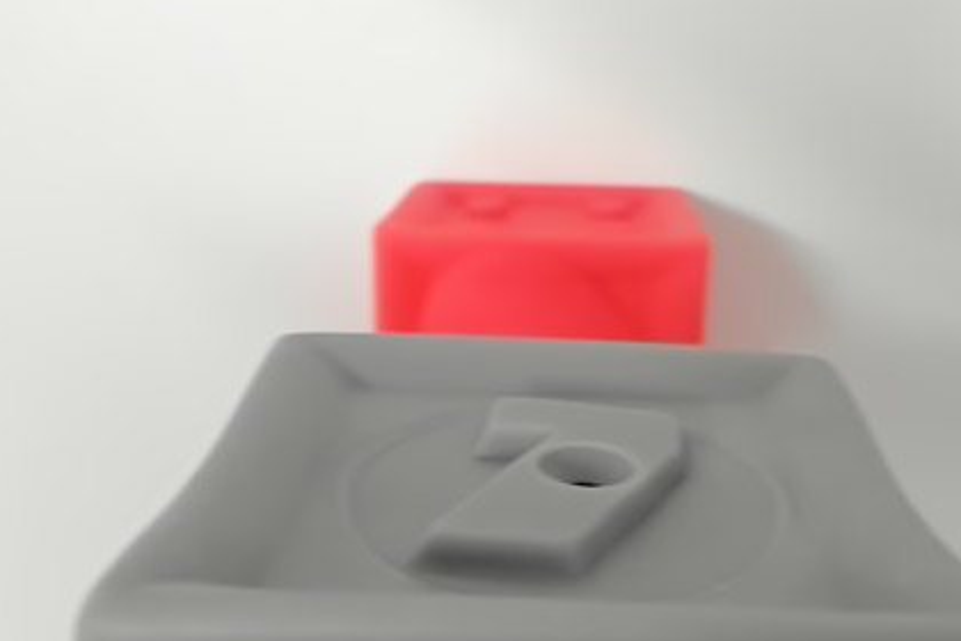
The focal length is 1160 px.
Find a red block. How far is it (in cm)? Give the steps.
Location: (554, 262)
Opposite edges: (375, 254), (704, 266)
Size in pixels = sqrt((704 - 375)^2 + (266 - 254)^2) = 329 px
Real size: about 5.3 cm
Depth = focal length * real size / size in pixels = 1160 * 5.3 / 329 = 18.7 cm
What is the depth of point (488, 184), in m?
0.230
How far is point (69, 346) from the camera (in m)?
0.242
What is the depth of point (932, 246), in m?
0.237
